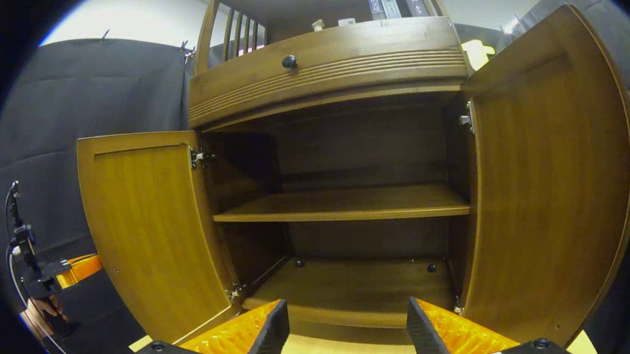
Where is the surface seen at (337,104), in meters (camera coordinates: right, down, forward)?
(0.032, -0.127, 0.359)

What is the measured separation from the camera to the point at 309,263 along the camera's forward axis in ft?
2.129

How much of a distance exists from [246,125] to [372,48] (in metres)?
0.273

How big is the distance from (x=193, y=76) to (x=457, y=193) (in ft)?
1.904

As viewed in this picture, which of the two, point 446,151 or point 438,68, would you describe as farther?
point 446,151

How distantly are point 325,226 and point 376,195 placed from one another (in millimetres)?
262

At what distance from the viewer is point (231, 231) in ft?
1.634

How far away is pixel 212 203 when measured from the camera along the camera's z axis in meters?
0.455

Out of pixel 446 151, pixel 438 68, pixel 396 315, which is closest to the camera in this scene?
pixel 438 68

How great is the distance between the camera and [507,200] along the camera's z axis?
0.173 metres

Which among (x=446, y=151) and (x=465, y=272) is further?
(x=446, y=151)

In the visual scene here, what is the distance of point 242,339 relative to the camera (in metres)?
0.083

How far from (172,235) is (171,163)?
14.0 cm

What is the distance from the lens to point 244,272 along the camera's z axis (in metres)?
0.516

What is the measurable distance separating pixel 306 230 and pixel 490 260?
1.722 ft

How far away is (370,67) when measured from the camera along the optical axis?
295mm

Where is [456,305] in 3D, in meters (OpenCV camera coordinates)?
(0.238, 0.246, 0.306)

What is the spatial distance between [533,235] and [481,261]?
0.482 feet

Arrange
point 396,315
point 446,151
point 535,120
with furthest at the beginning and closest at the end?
1. point 446,151
2. point 396,315
3. point 535,120

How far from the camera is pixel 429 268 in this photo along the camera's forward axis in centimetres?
50.5

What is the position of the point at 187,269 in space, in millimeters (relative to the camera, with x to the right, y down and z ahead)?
(-243, 183, 375)

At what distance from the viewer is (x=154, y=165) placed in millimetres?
343

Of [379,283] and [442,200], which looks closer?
[442,200]
